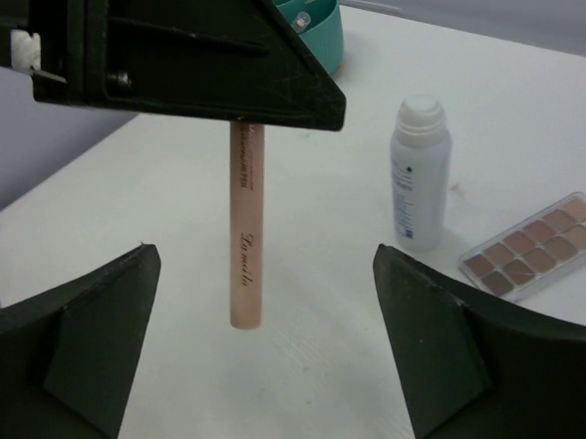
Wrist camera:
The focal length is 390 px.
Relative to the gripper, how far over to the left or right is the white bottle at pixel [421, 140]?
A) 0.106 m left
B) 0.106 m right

B

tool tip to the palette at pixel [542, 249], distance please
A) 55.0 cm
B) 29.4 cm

B

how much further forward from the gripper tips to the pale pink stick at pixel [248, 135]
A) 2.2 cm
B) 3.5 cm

A

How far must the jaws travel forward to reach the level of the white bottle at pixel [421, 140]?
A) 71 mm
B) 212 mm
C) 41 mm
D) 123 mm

D

